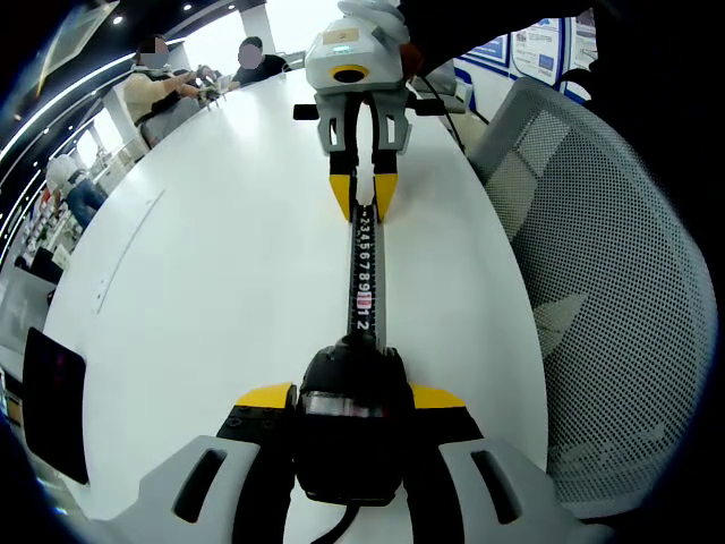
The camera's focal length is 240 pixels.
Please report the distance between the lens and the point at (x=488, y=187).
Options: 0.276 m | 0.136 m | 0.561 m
0.276 m
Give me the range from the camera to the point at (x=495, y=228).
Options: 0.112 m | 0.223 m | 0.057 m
0.223 m
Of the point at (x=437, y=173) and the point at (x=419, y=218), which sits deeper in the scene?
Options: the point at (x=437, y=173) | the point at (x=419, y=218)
the point at (x=437, y=173)
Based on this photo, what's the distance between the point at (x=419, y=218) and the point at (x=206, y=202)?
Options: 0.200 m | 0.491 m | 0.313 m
0.313 m
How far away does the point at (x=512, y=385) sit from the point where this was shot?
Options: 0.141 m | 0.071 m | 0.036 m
0.141 m
